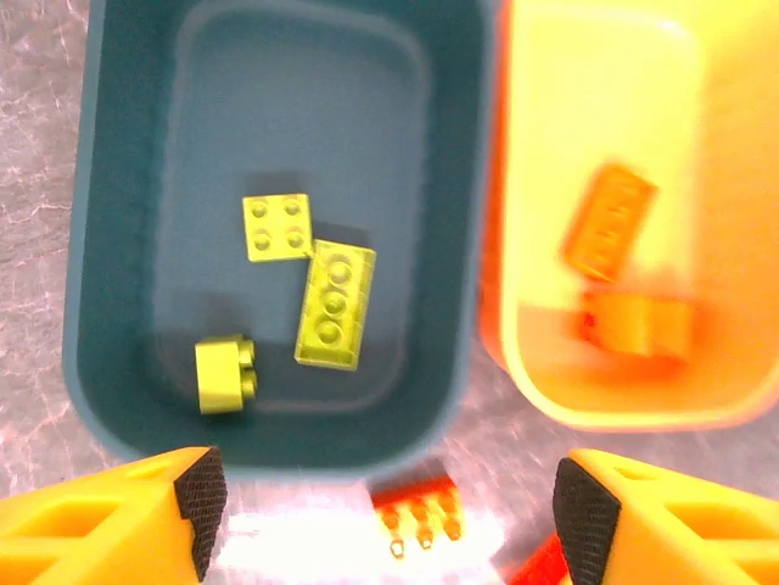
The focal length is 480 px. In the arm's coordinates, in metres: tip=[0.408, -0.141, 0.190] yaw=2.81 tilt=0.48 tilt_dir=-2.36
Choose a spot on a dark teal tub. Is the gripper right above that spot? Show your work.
Dark teal tub: pixel (347, 102)
Spot straight below the gripper: (324, 353)
Error right in the picture ≈ 0.016 m
Error up in the picture ≈ 0.135 m
Picture right, in the arm's axes = (cos(yaw), sin(yaw)) = (cos(2.81), sin(2.81)) = (-0.946, 0.326)
Picture up, in the arm's axes = (-sin(yaw), cos(yaw)) = (-0.326, -0.946)
Move = error right × picture right + error up × picture up = 0.016 × (-0.946, 0.326) + 0.135 × (-0.326, -0.946) = (-0.059, -0.122) m
Goal = tip + move = (0.408, -0.141) + (-0.059, -0.122) = (0.349, -0.263) m
Length of the move = √((-0.059)² + (-0.122)²) = 0.136 m
Lined up (within 0.02 m)? 0.136 ≥ 0.02, so no
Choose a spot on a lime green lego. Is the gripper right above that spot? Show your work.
Lime green lego: pixel (276, 219)
Spot straight below the gripper: (324, 353)
Error right in the picture ≈ -0.022 m
Error up in the picture ≈ 0.068 m
Picture right, in the arm's axes = (cos(yaw), sin(yaw)) = (cos(2.81), sin(2.81)) = (-0.946, 0.326)
Picture up, in the arm's axes = (-sin(yaw), cos(yaw)) = (-0.326, -0.946)
Move = error right × picture right + error up × picture up = -0.022 × (-0.946, 0.326) + 0.068 × (-0.326, -0.946) = (-0.001, -0.071) m
Goal = tip + move = (0.408, -0.141) + (-0.001, -0.071) = (0.407, -0.212) m
Length of the move = √((-0.001)² + (-0.071)²) = 0.071 m
Lined up (within 0.02 m)? 0.071 ≥ 0.02, so no
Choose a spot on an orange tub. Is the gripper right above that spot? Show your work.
Orange tub: pixel (661, 85)
Spot straight below the gripper: (324, 353)
Error right in the picture ≈ 0.208 m
Error up in the picture ≈ 0.154 m
Picture right, in the arm's axes = (cos(yaw), sin(yaw)) = (cos(2.81), sin(2.81)) = (-0.946, 0.326)
Picture up, in the arm's axes = (-sin(yaw), cos(yaw)) = (-0.326, -0.946)
Move = error right × picture right + error up × picture up = 0.208 × (-0.946, 0.326) + 0.154 × (-0.326, -0.946) = (-0.247, -0.078) m
Goal = tip + move = (0.408, -0.141) + (-0.247, -0.078) = (0.161, -0.219) m
Length of the move = √((-0.247)² + (-0.078)²) = 0.259 m
Lined up (within 0.02 m)? 0.259 ≥ 0.02, so no
